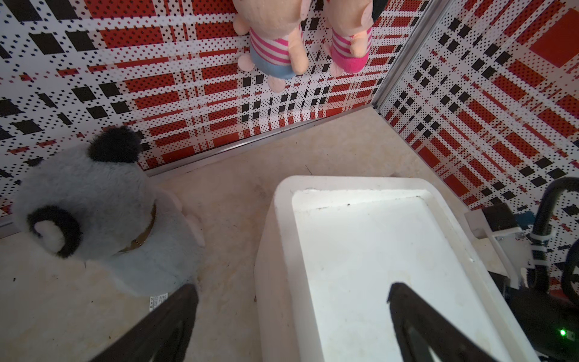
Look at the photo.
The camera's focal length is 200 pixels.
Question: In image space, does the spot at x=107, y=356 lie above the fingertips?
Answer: no

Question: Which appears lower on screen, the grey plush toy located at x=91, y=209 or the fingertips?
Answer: the fingertips

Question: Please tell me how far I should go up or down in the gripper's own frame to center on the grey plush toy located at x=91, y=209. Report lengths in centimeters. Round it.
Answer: down 2

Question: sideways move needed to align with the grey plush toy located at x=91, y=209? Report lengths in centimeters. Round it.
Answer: left 19

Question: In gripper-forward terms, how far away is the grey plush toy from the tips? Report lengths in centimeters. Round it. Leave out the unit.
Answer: 10

